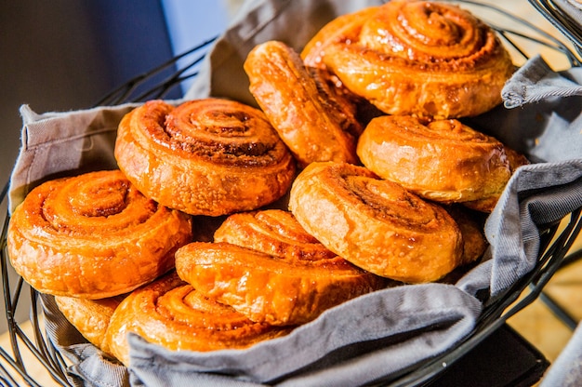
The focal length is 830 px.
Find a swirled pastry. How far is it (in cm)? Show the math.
Location: (272, 270)
Edges: (178, 253), (382, 286)
Span in pixels = sqrt((382 - 178)**2 + (286 - 253)**2) = 207 px
Actual span ~ 10.0 cm
Distance = focal length * actual span / span in pixels = 830 * 10.0 / 207 = 40.1 cm
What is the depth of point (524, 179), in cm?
41.3
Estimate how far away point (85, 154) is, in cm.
50.4
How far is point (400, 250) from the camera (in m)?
0.405
